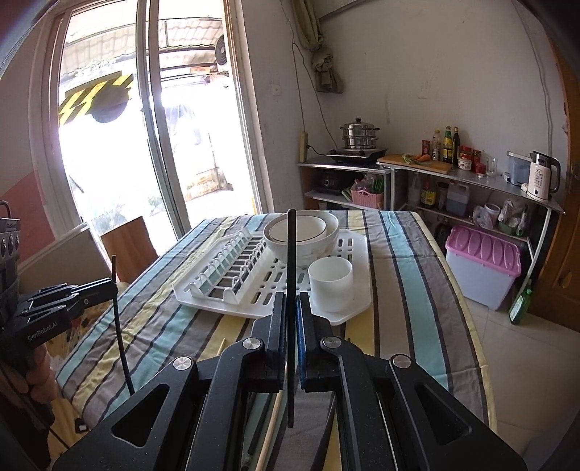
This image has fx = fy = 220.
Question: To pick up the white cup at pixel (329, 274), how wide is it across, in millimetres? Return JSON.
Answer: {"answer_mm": 64}

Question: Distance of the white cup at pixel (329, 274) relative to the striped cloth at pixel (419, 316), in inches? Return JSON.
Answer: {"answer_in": 7}

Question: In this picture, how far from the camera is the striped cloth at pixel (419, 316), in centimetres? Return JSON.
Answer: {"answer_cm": 30}

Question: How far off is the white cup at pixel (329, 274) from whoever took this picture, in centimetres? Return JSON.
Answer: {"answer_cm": 36}

